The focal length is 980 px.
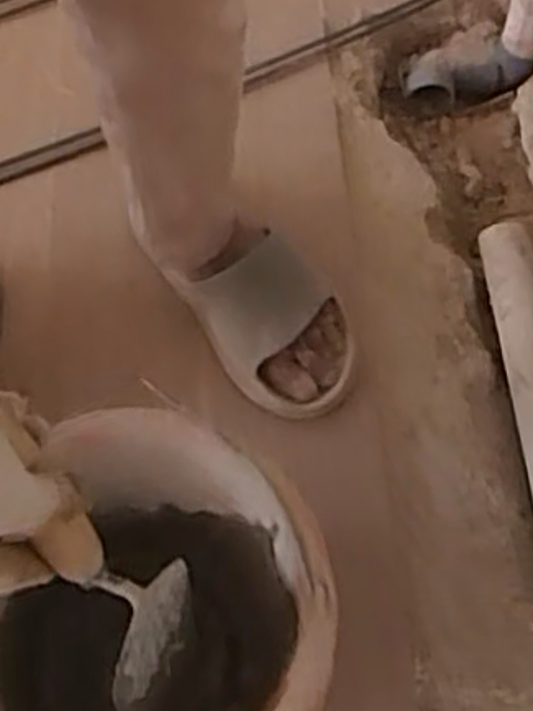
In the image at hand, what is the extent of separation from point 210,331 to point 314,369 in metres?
0.094

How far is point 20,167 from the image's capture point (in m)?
0.949

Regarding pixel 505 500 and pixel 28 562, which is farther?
pixel 505 500

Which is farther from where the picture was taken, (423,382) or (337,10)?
(337,10)

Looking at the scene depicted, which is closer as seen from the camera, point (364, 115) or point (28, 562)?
point (28, 562)

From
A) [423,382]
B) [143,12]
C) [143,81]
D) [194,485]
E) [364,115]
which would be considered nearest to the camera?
[143,12]

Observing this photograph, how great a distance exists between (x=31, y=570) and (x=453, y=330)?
18.32 inches

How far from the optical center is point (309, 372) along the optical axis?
83.5 centimetres

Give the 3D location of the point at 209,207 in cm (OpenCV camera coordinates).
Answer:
(-4.7, -12.1, 79.2)

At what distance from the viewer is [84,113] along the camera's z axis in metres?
1.003

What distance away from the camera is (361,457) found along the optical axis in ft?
2.755

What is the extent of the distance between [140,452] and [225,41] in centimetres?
28.8

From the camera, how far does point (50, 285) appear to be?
35.88 inches

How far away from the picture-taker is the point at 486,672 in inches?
30.18

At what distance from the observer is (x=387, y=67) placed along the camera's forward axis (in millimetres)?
1068

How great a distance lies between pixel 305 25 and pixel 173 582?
663 millimetres

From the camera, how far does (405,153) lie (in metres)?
0.985

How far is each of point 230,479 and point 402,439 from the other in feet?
0.698

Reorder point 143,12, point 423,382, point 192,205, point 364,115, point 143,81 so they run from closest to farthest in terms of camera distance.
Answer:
point 143,12 < point 143,81 < point 192,205 < point 423,382 < point 364,115

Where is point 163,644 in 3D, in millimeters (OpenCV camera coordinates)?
(-63, 172, 626)

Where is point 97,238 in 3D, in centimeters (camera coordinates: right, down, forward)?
(-15.9, -11.1, 91.5)

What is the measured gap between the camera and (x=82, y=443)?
69.0 cm

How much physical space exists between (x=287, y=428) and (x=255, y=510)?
174mm
